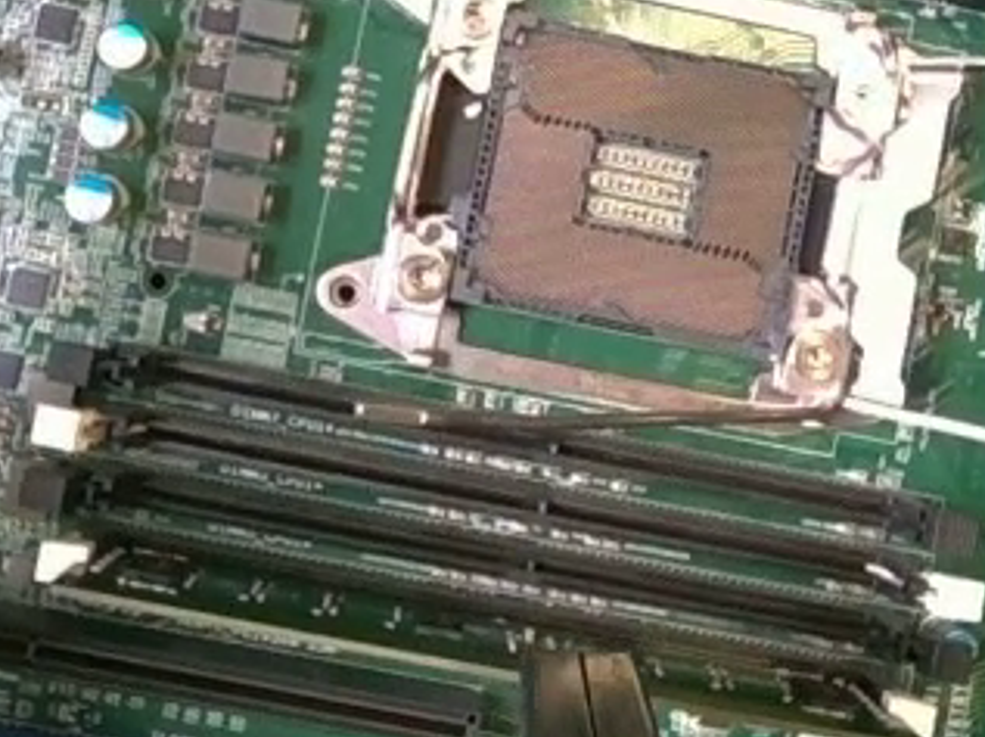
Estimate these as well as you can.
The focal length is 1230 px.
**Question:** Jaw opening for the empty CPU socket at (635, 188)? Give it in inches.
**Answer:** Approximately 2.3 inches.

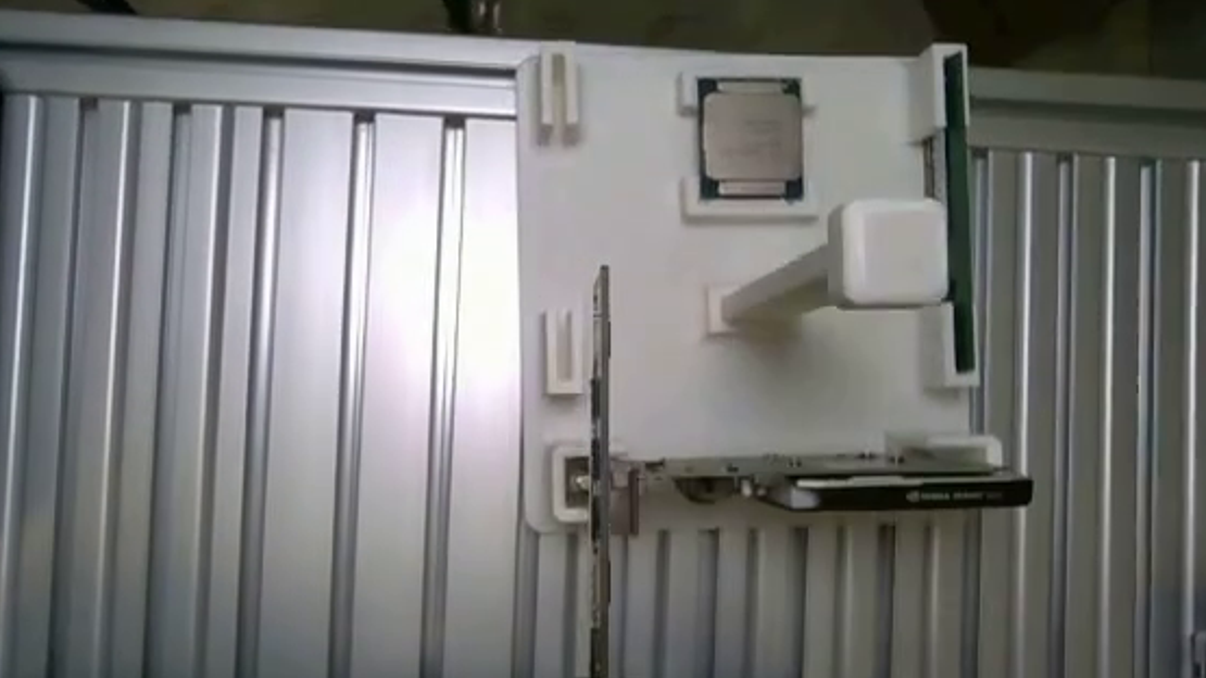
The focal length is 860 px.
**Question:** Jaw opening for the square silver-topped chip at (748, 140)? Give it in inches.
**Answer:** Approximately 1.7 inches.

